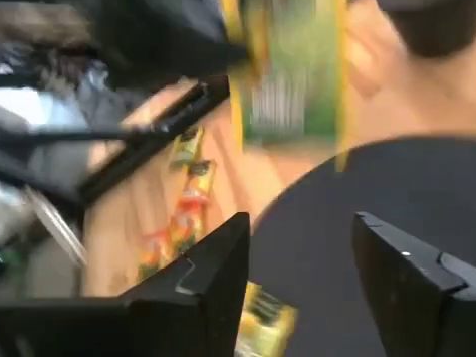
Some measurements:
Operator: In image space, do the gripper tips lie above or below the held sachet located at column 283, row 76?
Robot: Below.
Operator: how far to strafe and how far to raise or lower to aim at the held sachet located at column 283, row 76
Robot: Left: 0.7 cm, up: 4.6 cm.
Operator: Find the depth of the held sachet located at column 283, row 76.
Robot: 13.9 cm.
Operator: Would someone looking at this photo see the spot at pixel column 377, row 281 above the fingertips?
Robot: No.
